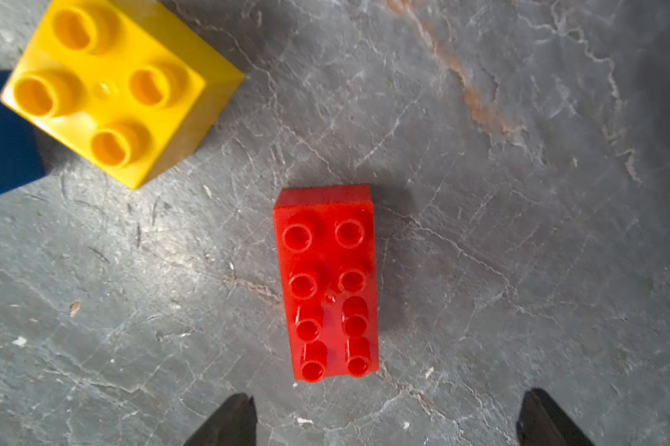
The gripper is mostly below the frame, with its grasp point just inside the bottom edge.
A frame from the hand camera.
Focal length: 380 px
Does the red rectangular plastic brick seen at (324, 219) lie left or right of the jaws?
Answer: left
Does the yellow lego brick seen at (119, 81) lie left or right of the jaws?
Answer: left
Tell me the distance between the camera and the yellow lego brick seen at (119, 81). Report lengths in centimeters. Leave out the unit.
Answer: 8.3
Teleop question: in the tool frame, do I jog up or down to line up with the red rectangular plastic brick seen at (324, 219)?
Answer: up
